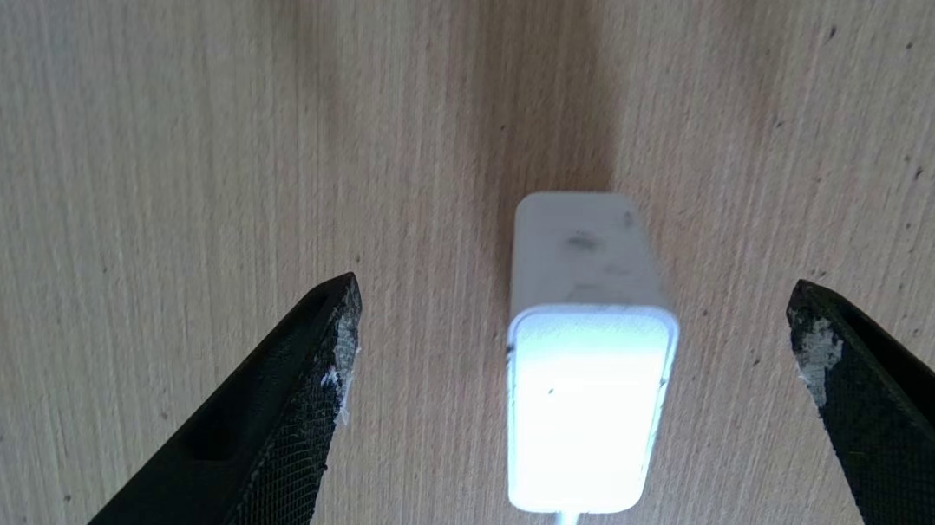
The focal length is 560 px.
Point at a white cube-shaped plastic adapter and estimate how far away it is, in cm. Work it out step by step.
Position in the image: (594, 323)
Edges: (508, 350), (673, 355)
Size in pixels = √((673 - 508)² + (355 - 350)²) = 165 px
True size ≈ 3.0 cm
Depth = focal length · true size / size in pixels = 560 · 3.0 / 165 = 10.2 cm
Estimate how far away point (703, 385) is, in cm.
18.1
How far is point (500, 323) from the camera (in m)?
0.176
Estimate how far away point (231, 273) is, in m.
0.170
